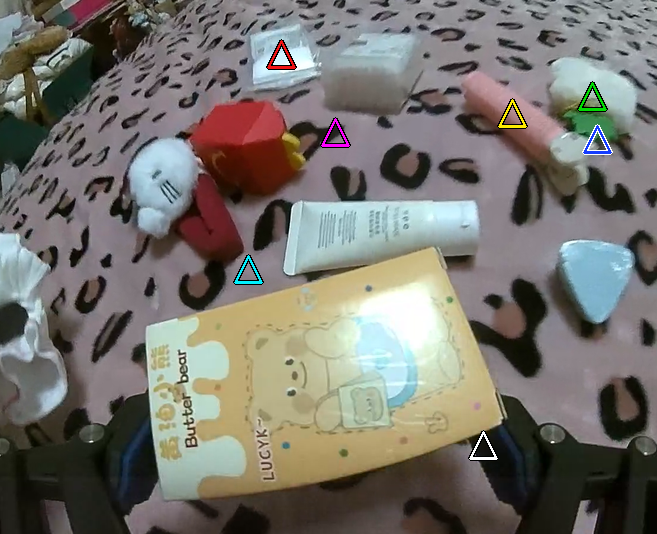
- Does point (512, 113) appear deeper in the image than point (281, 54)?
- No.
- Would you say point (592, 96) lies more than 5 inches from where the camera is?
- Yes.
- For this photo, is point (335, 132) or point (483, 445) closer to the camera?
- Point (483, 445).
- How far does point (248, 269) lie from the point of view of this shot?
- 8.2 inches.
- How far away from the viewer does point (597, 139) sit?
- 7.0 inches.
